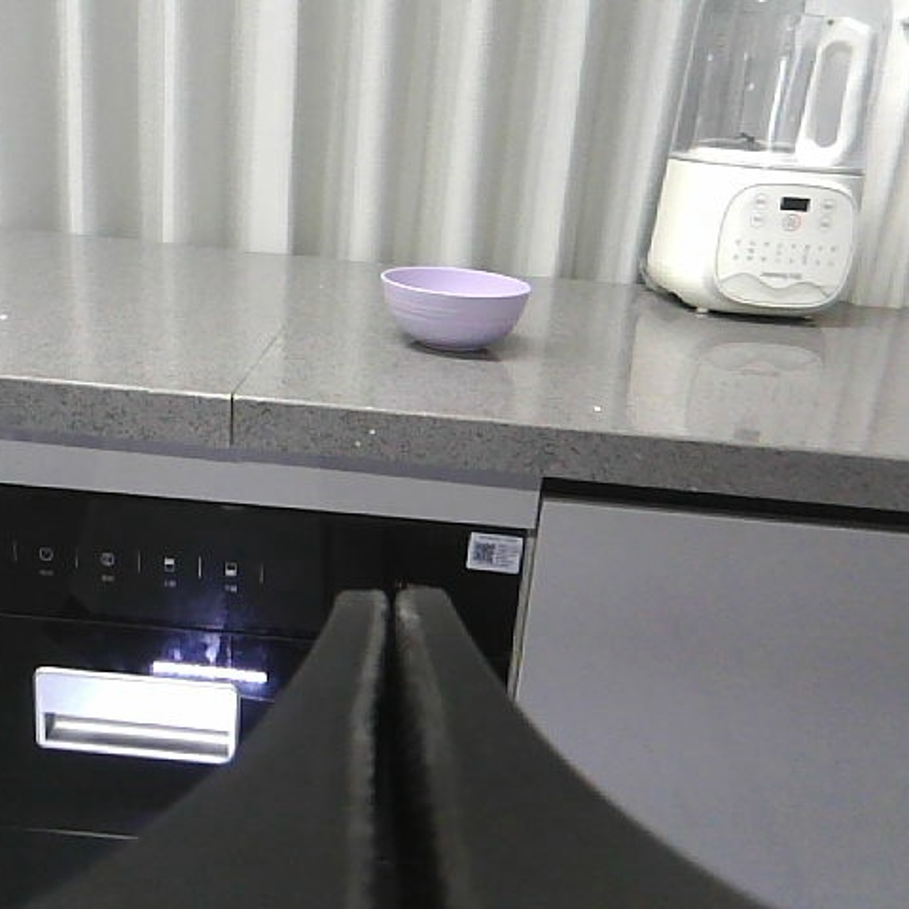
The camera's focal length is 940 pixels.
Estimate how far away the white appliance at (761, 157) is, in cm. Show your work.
Physical size ≈ 21.6 cm
Opposite edges: (674, 139), (861, 178)
Size in the image = √((861 − 674)² + (178 − 139)²) = 191 px
Distance = focal length × physical size / size in the image = 940 × 21.6 / 191 = 106.3 cm
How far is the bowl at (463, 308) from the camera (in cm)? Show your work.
Physical size ≈ 11.6 cm
Opposite edges: (389, 308), (523, 308)
Size in the image = 523 − 389 = 134 px
Distance = focal length × physical size / size in the image = 940 × 11.6 / 134 = 81.4 cm
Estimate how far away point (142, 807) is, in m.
0.816
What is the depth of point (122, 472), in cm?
69.8
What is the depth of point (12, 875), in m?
0.852
